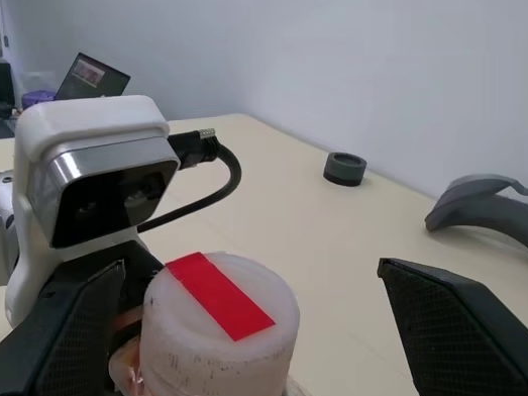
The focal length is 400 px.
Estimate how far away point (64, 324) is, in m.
0.069
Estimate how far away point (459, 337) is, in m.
0.072
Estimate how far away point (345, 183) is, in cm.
67.0
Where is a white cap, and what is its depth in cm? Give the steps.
Position in the image: (213, 380)
Edge pixels: (142, 322), (290, 357)
Size in the image = sqrt((290 - 142)^2 + (357 - 322)^2) = 152 px
True size: about 3.6 cm
Distance from the camera = focal length * true size / size in the image = 400 * 3.6 / 152 = 9.5 cm
